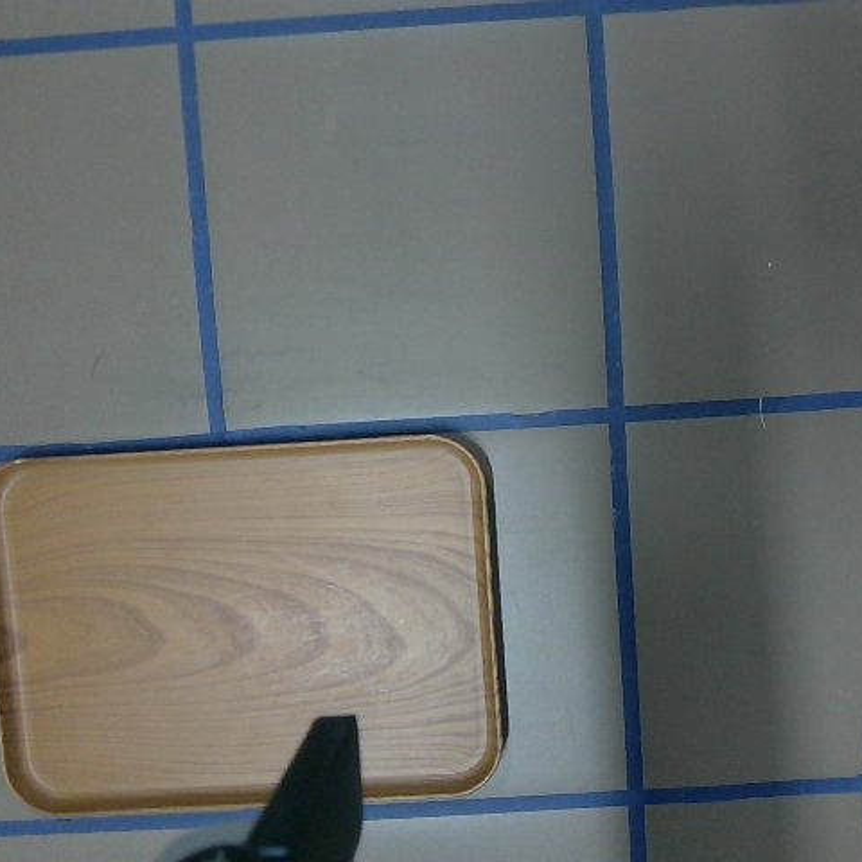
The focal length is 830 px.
### Give me the side offset to the wooden tray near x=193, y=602, measured from the fingertips. Measure in centimetres.
Estimate: 22.9 centimetres left.

### What distance along the pointing axis separates the jaws from the wooden tray? Measure in centimetres.
Approximately 34.6 centimetres.

